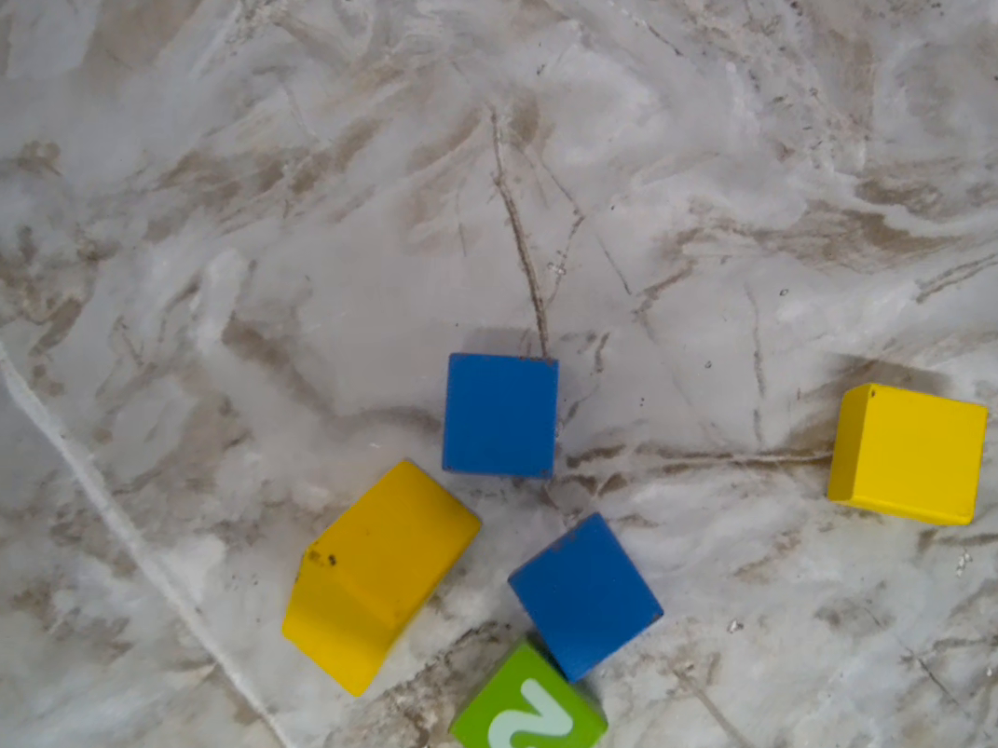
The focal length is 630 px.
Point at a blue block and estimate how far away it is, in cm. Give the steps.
Pixel: (589, 601)
Edge pixels: (538, 630), (632, 564)
Size in the image = sqrt((632 - 538)^2 + (630 - 564)^2) = 115 px
Physical size: about 2.9 cm
Distance = focal length * physical size / size in the image = 630 * 2.9 / 115 = 15.9 cm
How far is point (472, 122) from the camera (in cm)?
19.0
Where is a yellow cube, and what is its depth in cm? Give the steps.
Pixel: (912, 438)
Edge pixels: (896, 515), (921, 393)
Size in the image = sqrt((921 - 896)^2 + (515 - 393)^2) = 125 px
Physical size: about 3.0 cm
Distance = focal length * physical size / size in the image = 630 * 3.0 / 125 = 15.1 cm
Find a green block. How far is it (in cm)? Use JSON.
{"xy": [526, 728], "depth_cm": 16.2}
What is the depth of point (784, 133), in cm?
18.5
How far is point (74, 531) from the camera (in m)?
0.186
